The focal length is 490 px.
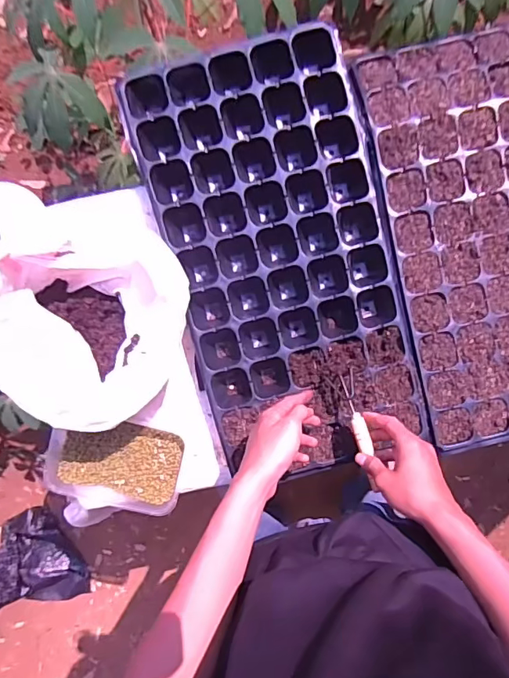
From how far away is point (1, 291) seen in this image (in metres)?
0.60

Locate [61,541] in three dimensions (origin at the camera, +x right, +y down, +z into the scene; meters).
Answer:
(-0.561, 0.603, 1.406)

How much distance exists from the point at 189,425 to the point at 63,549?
986 millimetres

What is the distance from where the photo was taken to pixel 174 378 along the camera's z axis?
26.78 inches

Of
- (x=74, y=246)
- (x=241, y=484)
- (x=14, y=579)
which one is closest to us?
(x=241, y=484)

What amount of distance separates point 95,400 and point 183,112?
0.37 m

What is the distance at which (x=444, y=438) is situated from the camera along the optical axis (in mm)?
629

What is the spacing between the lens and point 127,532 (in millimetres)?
1422

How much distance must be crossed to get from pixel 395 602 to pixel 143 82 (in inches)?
25.50

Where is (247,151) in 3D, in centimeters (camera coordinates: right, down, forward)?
(-0.3, -22.3, 65.4)

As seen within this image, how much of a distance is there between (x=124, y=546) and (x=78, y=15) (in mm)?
1242

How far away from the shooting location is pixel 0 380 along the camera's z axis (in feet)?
1.84

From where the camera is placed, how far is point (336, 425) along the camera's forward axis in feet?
2.06

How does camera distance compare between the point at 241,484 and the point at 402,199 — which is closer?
the point at 241,484

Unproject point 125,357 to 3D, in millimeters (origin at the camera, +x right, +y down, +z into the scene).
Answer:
(-156, 30, 625)

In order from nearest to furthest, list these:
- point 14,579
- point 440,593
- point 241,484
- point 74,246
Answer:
1. point 440,593
2. point 241,484
3. point 74,246
4. point 14,579

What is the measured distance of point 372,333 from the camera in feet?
2.04

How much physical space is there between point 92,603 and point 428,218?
4.547 ft

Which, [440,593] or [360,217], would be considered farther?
[360,217]

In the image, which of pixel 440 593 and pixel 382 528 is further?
pixel 382 528

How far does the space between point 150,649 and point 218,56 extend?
648mm

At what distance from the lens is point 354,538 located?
0.47 meters

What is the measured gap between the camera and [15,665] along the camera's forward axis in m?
1.37
